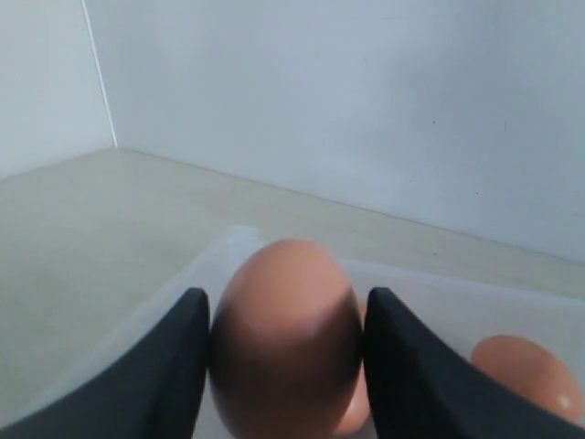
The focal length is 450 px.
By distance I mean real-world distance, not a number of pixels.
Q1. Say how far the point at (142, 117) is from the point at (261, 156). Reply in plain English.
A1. Taking depth into account, the point at (142, 117) and the point at (261, 156) are 25.9 cm apart.

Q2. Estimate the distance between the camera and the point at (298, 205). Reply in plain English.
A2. The range from the camera to the point at (298, 205) is 54.0 cm.

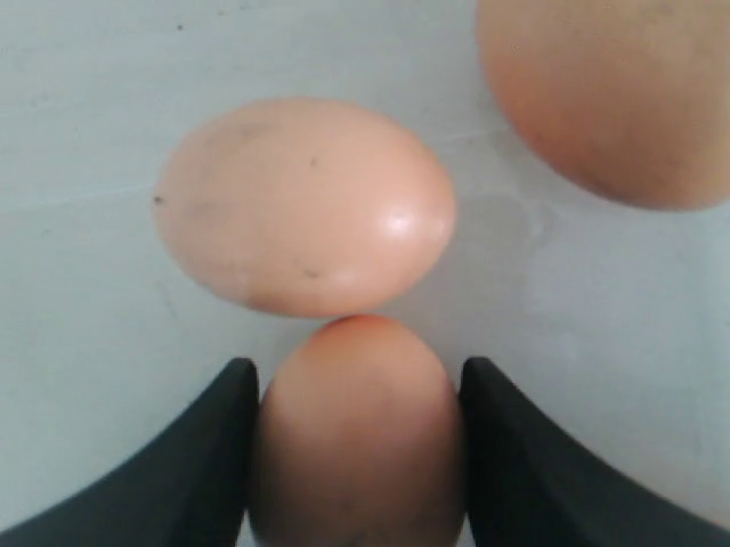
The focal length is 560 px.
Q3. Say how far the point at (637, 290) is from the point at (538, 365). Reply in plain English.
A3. Taking depth into account, the point at (637, 290) and the point at (538, 365) are 2.6 cm apart.

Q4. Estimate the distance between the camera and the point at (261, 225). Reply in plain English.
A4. The range from the camera to the point at (261, 225) is 9.1 cm.

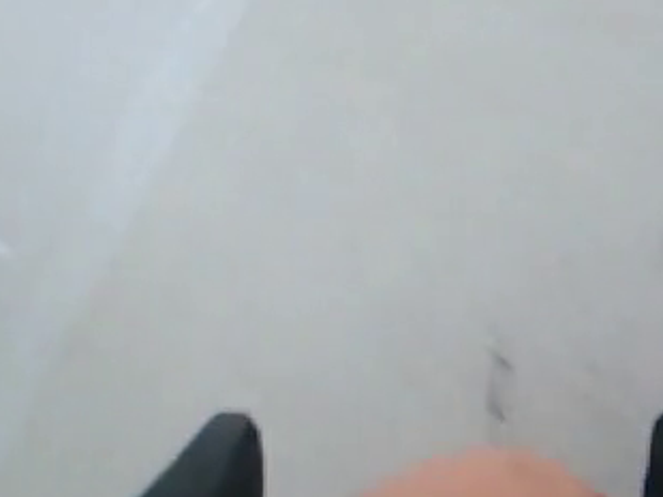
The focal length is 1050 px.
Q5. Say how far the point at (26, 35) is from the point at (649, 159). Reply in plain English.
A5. Taking depth into account, the point at (26, 35) and the point at (649, 159) are 10.9 cm apart.

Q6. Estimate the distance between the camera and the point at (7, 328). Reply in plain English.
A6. The range from the camera to the point at (7, 328) is 17.8 cm.

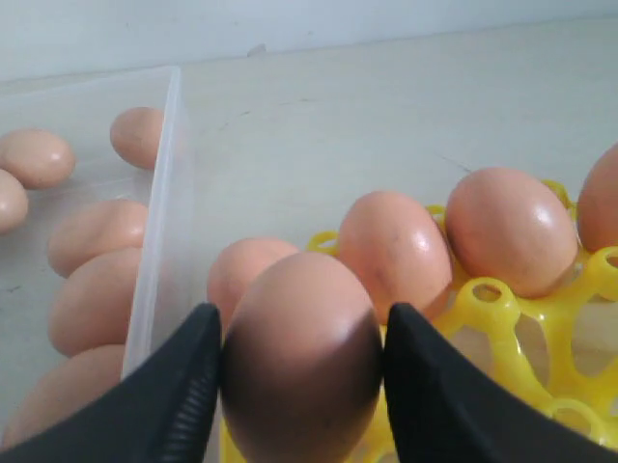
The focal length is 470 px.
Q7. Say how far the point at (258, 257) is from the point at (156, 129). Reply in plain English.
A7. Taking depth into account, the point at (258, 257) and the point at (156, 129) are 16.6 cm apart.

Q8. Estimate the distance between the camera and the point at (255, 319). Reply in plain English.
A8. The range from the camera to the point at (255, 319) is 10.2 cm.

